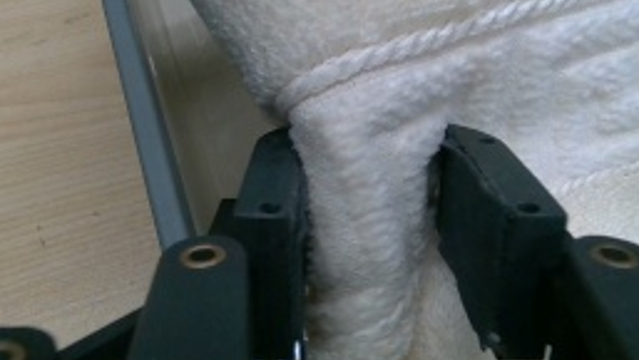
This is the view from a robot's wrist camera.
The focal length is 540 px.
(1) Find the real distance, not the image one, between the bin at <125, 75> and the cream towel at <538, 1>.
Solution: 0.079 metres.
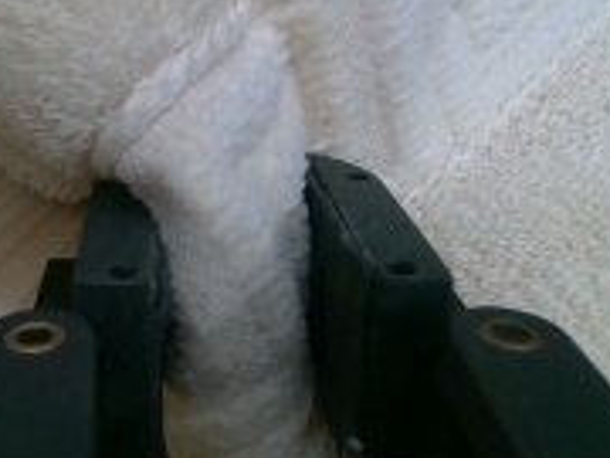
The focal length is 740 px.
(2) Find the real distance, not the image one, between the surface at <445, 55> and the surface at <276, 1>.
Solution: 0.032 metres.
